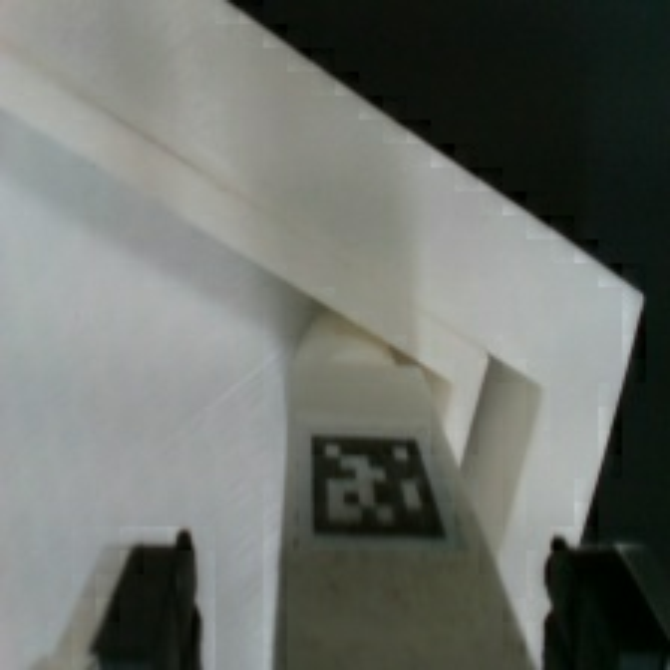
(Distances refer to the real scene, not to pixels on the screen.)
Q1. distance between pixel (154,342) and pixel (324,97)?
A1. roughly 64 millimetres

Q2. Less than 200 millimetres from the camera: is that where pixel (300,109) is? Return a boolean.
A2. true

Q3. Give me the range from the camera to pixel (213,294).
A3. roughly 128 millimetres

Q4. Pixel (55,118) from pixel (177,112), distance?
A4. roughly 24 millimetres

Q5. Which is the more faraway one, pixel (177,112) or pixel (154,342)?
A5. pixel (154,342)

Q6. Can you tell me which is farther away, pixel (324,97) or pixel (31,420)?
A6. pixel (31,420)

Q7. Estimate depth: pixel (55,118).
A7. roughly 95 millimetres

Q8. Straight-line distance, pixel (213,294) to pixel (31,420)?
A8. roughly 54 millimetres

